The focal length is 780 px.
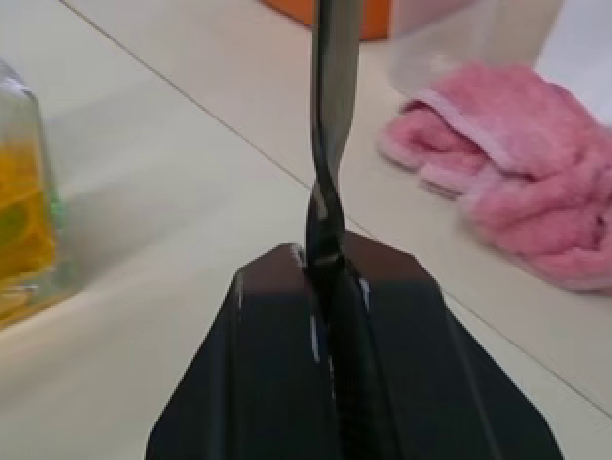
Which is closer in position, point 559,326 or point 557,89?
point 559,326

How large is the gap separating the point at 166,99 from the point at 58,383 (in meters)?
0.231

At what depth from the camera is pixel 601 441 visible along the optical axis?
321 mm

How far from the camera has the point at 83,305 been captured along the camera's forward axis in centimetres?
36.4

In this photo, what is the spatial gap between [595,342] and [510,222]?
68 millimetres

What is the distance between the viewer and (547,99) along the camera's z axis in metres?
0.435

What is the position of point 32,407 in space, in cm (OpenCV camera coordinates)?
(-11.5, 7.5, 31.9)

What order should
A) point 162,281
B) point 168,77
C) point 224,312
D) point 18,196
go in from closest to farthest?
1. point 224,312
2. point 18,196
3. point 162,281
4. point 168,77

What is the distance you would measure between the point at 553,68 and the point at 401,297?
0.499 meters

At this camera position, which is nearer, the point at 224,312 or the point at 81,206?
the point at 224,312

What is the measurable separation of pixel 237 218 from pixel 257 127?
88mm

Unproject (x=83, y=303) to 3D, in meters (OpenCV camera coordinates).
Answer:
(-0.106, 0.035, 0.365)

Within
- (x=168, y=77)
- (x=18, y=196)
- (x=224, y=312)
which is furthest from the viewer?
(x=168, y=77)

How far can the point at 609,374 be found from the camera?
34.7 centimetres

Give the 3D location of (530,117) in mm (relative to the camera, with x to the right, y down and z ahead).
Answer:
(120, -61, 429)

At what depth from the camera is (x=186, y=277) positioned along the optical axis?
0.381 meters

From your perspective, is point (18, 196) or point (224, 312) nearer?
point (224, 312)

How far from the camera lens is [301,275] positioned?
0.079m

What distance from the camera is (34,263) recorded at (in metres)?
0.340

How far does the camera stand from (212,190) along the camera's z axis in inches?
17.05

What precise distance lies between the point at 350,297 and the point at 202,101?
1.442 feet

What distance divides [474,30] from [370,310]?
44.4 centimetres

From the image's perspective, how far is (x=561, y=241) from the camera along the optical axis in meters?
0.381
